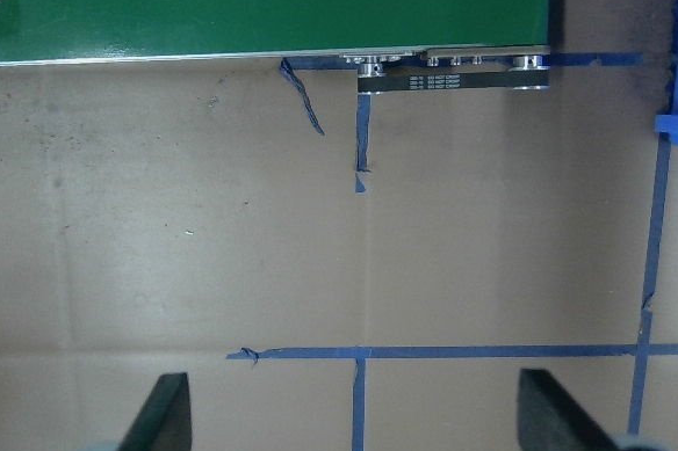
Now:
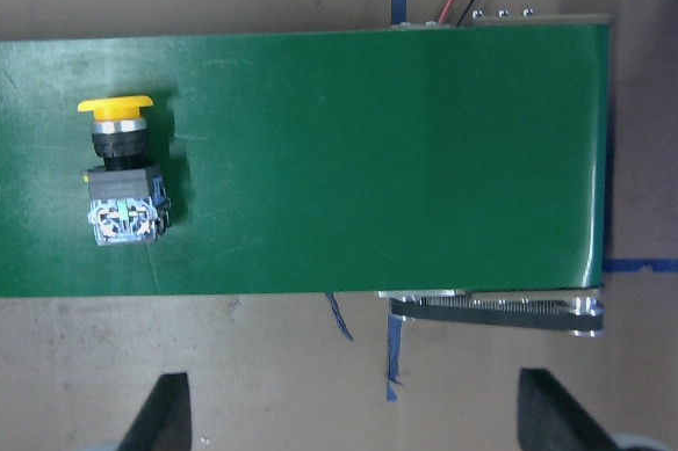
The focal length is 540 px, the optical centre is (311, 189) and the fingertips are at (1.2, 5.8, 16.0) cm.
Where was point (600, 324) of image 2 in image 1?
[546, 79]
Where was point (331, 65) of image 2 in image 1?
out of view
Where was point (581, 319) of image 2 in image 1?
[528, 74]
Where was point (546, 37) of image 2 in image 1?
out of view
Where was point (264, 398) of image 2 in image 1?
[242, 192]
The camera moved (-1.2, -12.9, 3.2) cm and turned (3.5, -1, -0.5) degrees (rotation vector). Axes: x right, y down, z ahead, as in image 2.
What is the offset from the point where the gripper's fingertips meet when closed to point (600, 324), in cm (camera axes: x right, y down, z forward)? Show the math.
In image 1: (546, 79)
Lens distortion: small
With the camera's turn undone = (546, 79) rotated by (-3.5, 1, 0.5) degrees = (556, 114)
Disparity in y = 114 − 324 = -210 px
Pixels from centre = 114 − 189 = -75 px
Depth = (focal length × move down − pixels from centre × move ahead) / disparity = (540 × (-12.9) − (-75) × 3.2) / (-210) = (-6966 − (-240)) / (-210) = -6726 / (-210) = 32.0 cm
Right of the camera = (x − centre x) × depth / focal length = (600 − 311) × 32.0 / 540 = 17.1 cm
Down from the camera = (y − centre y) × depth / focal length = (324 − 189) × 32.0 / 540 = 8.0 cm
From the fingertips = (right, down, depth) − fingertips = (17.1, 8.0, 32.0) − (1.2, 5.8, 16.0) = (15.9, 2.2, 16.0) cm
Between the fingers? no
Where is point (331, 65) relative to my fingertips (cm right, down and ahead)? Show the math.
In image 1: out of view, so can't triangulate
Estimated depth ≈ 30.7 cm
Right of the camera = (x − centre x) × depth / focal length = (331 − 311) × 30.7 / 540 = 1.1 cm
Down from the camera = (y − centre y) × depth / focal length = (65 − 189) × 30.7 / 540 = -7.0 cm
From the fingertips = (right, down, depth) − fingertips = (1.1, -7.0, 30.7) − (1.2, 5.8, 16.0) = (-0.1, -12.8, 14.7) cm
Between the fingers? no
